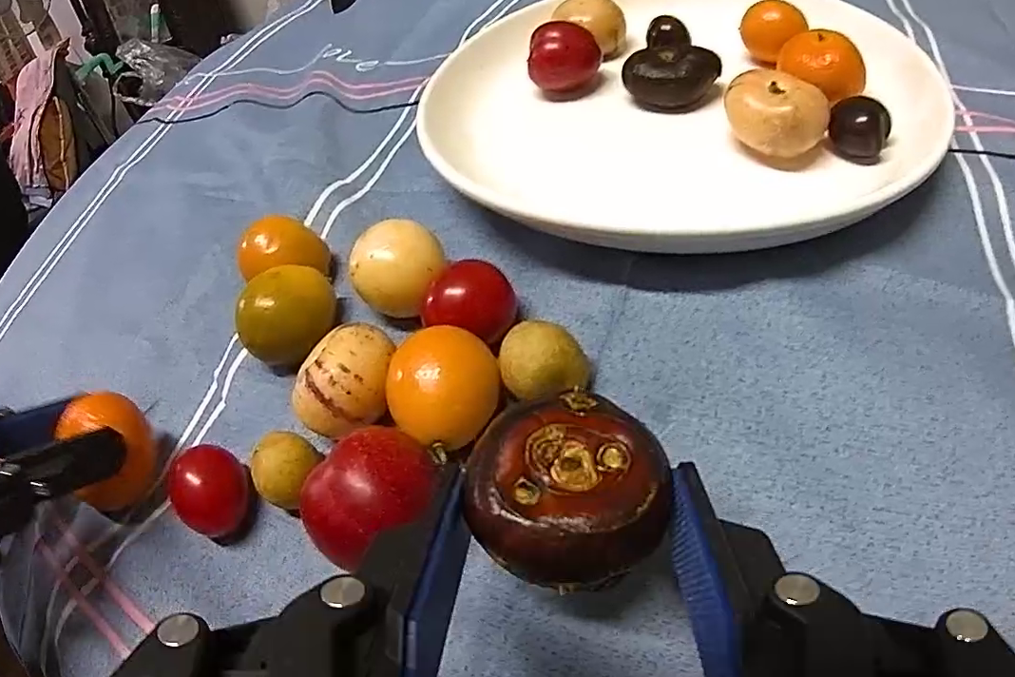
Prompt: Suppose a light puff of air blows the big red fruit @ <377, 476> slightly toward the camera's left. Do the big red fruit @ <377, 476> and the dark purple fruit @ <567, 481> end up closer together or further apart?
Response: further apart

Prompt: If this photo were printed on clear film and viewed from the front, would the small red tomato @ <208, 481> be on the left or right of the dark purple fruit @ <567, 481>?
Response: left

Prompt: Measuring horizontal pixel position from the image's left edge, is the big red fruit @ <377, 476> nearer to that edge than the small red tomato @ <208, 481>?
Response: no

